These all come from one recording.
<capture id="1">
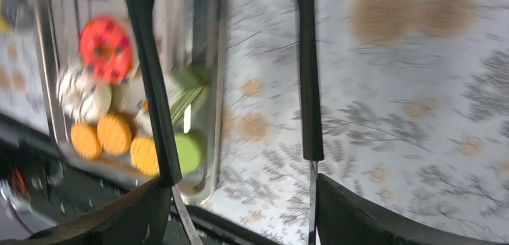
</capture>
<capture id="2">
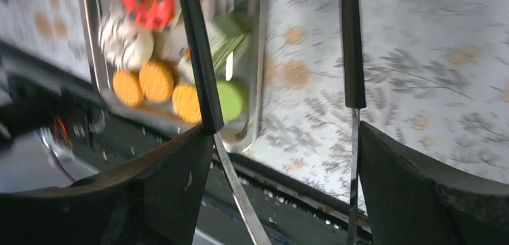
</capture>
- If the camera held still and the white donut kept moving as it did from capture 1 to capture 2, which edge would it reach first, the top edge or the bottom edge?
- the top edge
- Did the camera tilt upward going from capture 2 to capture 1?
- yes
